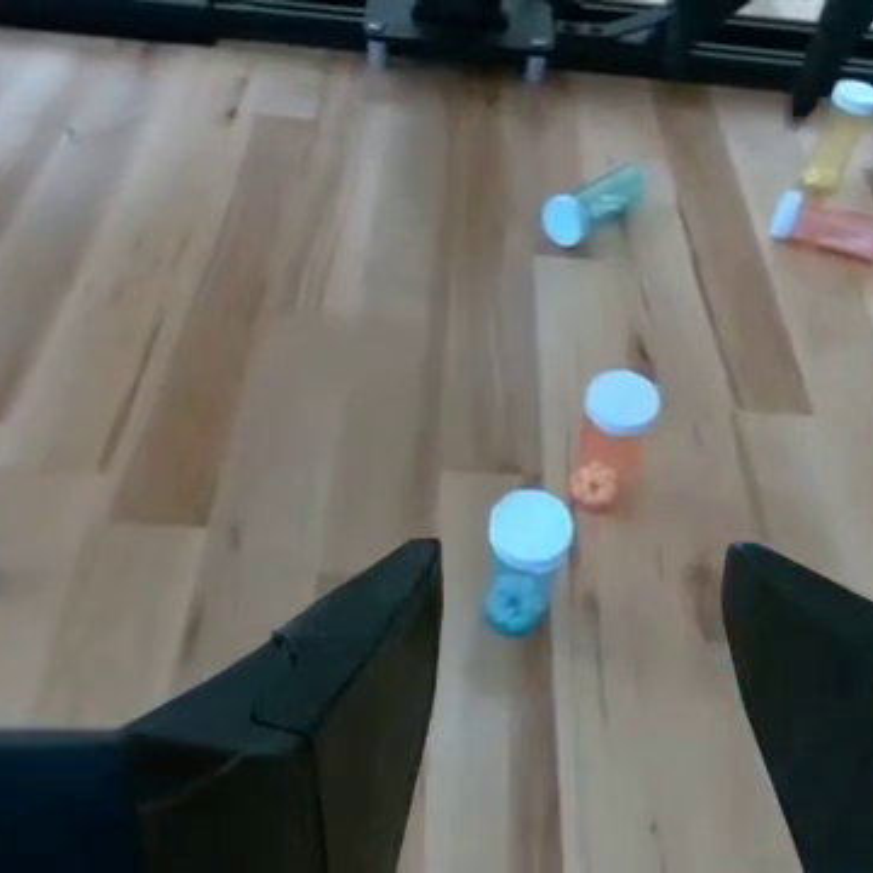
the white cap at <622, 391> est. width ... 2.6 centimetres
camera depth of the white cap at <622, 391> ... 28.5 centimetres
